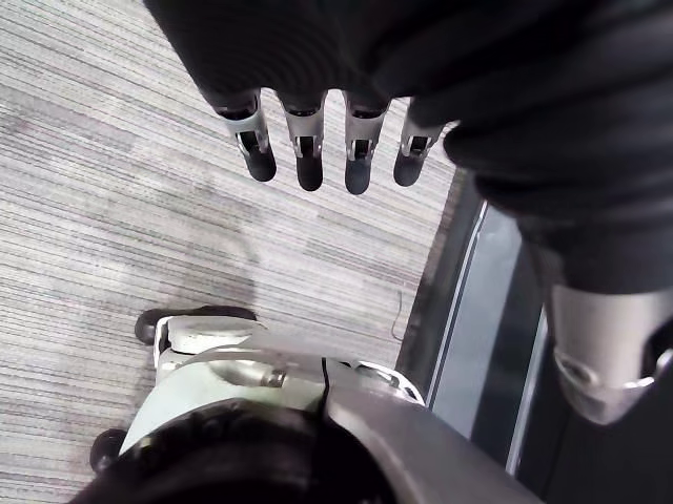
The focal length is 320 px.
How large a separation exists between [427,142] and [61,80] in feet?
2.00

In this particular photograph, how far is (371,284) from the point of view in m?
0.64

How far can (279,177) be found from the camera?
1.880 ft

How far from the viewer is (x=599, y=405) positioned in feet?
0.31

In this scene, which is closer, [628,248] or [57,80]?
[628,248]

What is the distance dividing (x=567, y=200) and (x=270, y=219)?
0.54 meters

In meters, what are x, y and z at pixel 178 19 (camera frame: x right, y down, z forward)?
(-0.034, -0.049, 0.065)

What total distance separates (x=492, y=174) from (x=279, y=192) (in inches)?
21.08

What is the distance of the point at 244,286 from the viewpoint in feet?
1.85

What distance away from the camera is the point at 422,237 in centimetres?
67.0

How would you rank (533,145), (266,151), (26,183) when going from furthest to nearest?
(26,183)
(266,151)
(533,145)

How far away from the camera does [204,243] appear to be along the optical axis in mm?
540

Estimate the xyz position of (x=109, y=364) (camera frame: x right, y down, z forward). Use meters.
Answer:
(-0.375, 0.165, 0.508)

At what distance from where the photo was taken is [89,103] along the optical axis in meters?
0.48

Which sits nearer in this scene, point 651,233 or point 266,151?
point 651,233

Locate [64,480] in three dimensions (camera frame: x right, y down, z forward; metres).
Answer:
(-0.441, 0.344, 0.491)

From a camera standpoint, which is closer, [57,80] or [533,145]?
[533,145]

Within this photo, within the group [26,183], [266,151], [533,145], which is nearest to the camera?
[533,145]

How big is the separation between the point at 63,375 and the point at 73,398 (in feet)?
0.13

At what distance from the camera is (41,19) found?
0.46 meters

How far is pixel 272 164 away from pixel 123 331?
502 mm

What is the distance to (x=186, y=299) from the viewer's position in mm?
536

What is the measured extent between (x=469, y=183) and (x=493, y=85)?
628 millimetres
